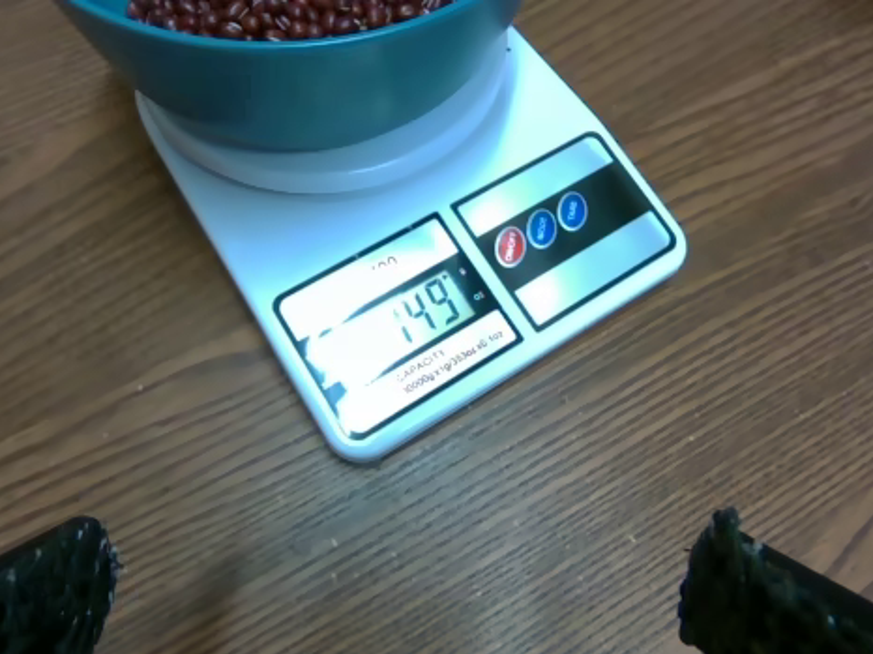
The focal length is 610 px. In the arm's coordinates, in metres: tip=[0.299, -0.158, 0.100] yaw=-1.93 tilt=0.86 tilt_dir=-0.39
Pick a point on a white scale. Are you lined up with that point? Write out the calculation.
White scale: at (435, 246)
Going straight down, the gripper lands at: (397, 577)
Offset right in the image ≈ 0.012 m
Offset up in the image ≈ 0.108 m
Image right, in the arm's axes = (cos(yaw), sin(yaw)) = (cos(-1.93), sin(-1.93)) = (-0.352, -0.936)
Image up, in the arm's axes = (-sin(yaw), cos(yaw)) = (0.936, -0.352)
Move = offset right × image right + offset up × image up = 0.012 × (-0.352, -0.936) + 0.108 × (0.936, -0.352) = (0.097, -0.049) m
Goal = tip + move = (0.299, -0.158) + (0.097, -0.049) = (0.396, -0.207) m
Length of the move = √(0.097² + (-0.049)²) = 0.109 m
Lined up (within 0.02 m)? 0.109 ≥ 0.02, so no
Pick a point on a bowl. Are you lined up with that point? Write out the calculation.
Bowl: at (302, 94)
Going straight down, the gripper lands at: (397, 577)
Offset right in the image ≈ -0.027 m
Offset up in the image ≈ 0.115 m
Image right, in the arm's axes = (cos(yaw), sin(yaw)) = (cos(-1.93), sin(-1.93)) = (-0.352, -0.936)
Image up, in the arm's axes = (-sin(yaw), cos(yaw)) = (0.936, -0.352)
Move = offset right × image right + offset up × image up = -0.027 × (-0.352, -0.936) + 0.115 × (0.936, -0.352) = (0.117, -0.015) m
Goal = tip + move = (0.299, -0.158) + (0.117, -0.015) = (0.416, -0.173) m
Length of the move = √(0.117² + (-0.015)²) = 0.118 m
Lined up (within 0.02 m)? 0.118 ≥ 0.02, so no
